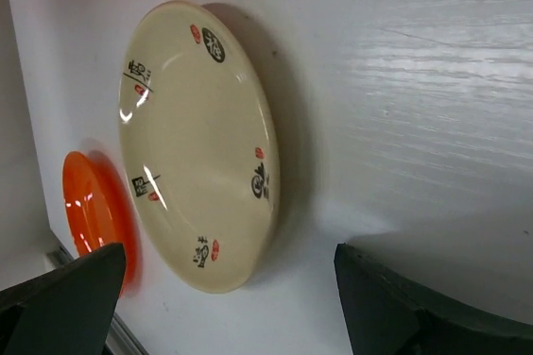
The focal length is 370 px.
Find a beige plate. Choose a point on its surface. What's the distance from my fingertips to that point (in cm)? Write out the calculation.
Where the fingertips would meet: at (228, 252), depth ≈ 14.9 cm
Beige plate: at (199, 142), depth ≈ 21.1 cm
Ahead = object depth − fingertip depth = 21.1 − 14.9 = 6.2 cm
Right of the fingertips ≈ -1.9 cm
Down from the fingertips ≈ -5.5 cm
Total distance = √(ahead² + right² + down²) = √(6.2² + (-1.9)² + (-5.5)²) = 8.5 cm
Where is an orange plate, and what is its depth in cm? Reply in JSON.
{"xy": [98, 212], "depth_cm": 35.8}
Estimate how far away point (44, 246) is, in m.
0.661
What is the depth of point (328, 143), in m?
0.143
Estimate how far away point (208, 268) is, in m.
0.214
